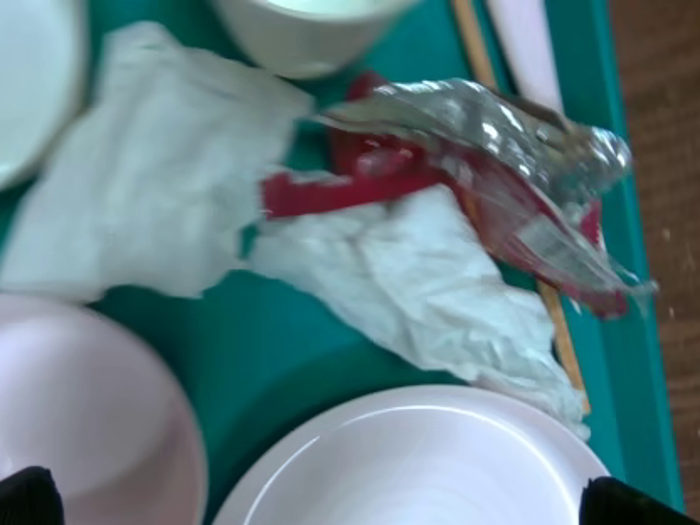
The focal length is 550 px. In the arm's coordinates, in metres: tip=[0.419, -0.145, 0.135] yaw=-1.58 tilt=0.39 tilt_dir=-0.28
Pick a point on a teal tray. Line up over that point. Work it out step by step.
Teal tray: at (270, 360)
Going straight down, the gripper lands at: (283, 361)
Error right in the picture ≈ -0.006 m
Error up in the picture ≈ 0.001 m
Picture right, in the arm's axes = (cos(yaw), sin(yaw)) = (cos(-1.58), sin(-1.58)) = (-0.009, -1.000)
Picture up, in the arm's axes = (-sin(yaw), cos(yaw)) = (1.000, -0.009)
Move = error right * picture right + error up * picture up = -0.006 * (-0.009, -1.000) + 0.001 * (1.000, -0.009) = (0.001, 0.006) m
New position = tip + move = (0.419, -0.145) + (0.001, 0.006) = (0.420, -0.139) m
Length of the move = sqrt(0.001^2 + 0.006^2) = 0.006 m
Lined up to begin with (within 0.02 m)? 0.006 < 0.02, so yes
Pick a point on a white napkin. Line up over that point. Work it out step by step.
White napkin: at (142, 202)
Going straight down, the gripper lands at: (283, 361)
Error right in the picture ≈ -0.050 m
Error up in the picture ≈ 0.061 m
Picture right, in the arm's axes = (cos(yaw), sin(yaw)) = (cos(-1.58), sin(-1.58)) = (-0.009, -1.000)
Picture up, in the arm's axes = (-sin(yaw), cos(yaw)) = (1.000, -0.009)
Move = error right * picture right + error up * picture up = -0.050 * (-0.009, -1.000) + 0.061 * (1.000, -0.009) = (0.061, 0.049) m
New position = tip + move = (0.419, -0.145) + (0.061, 0.049) = (0.480, -0.096) m
Length of the move = sqrt(0.061^2 + 0.049^2) = 0.078 m
Lined up to begin with (within 0.02 m)? 0.078 >= 0.02, so no
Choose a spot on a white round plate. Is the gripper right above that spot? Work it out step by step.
White round plate: at (404, 505)
Going straight down, the gripper lands at: (283, 361)
Error right in the picture ≈ 0.053 m
Error up in the picture ≈ -0.064 m
Picture right, in the arm's axes = (cos(yaw), sin(yaw)) = (cos(-1.58), sin(-1.58)) = (-0.009, -1.000)
Picture up, in the arm's axes = (-sin(yaw), cos(yaw)) = (1.000, -0.009)
Move = error right * picture right + error up * picture up = 0.053 * (-0.009, -1.000) + (-0.064) * (1.000, -0.009) = (-0.064, -0.052) m
New position = tip + move = (0.419, -0.145) + (-0.064, -0.052) = (0.355, -0.197) m
Length of the move = sqrt((-0.064)^2 + (-0.052)^2) = 0.082 m
Lined up (within 0.02 m)? 0.082 >= 0.02, so no
